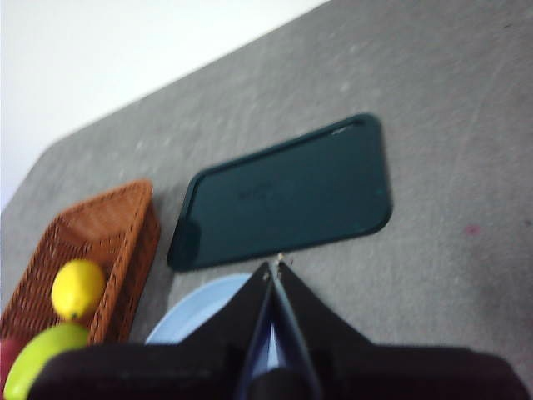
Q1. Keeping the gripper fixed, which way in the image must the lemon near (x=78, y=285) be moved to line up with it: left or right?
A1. Right.

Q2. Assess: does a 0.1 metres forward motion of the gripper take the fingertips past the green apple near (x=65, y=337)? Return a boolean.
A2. False

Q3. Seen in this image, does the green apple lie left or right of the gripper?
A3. Left.

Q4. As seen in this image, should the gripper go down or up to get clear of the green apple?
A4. Up.

